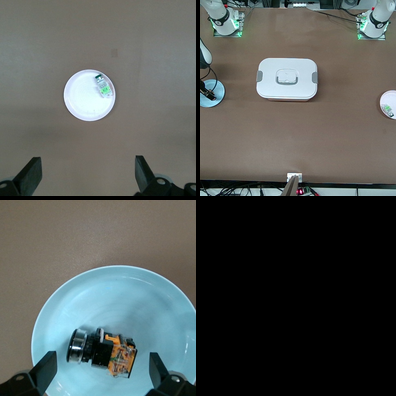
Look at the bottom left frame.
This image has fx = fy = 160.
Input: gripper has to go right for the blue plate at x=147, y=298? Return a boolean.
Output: true
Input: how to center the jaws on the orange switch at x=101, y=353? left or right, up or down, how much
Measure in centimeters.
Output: left by 0.2, up by 0.6
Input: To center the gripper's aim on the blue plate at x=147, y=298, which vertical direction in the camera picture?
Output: up
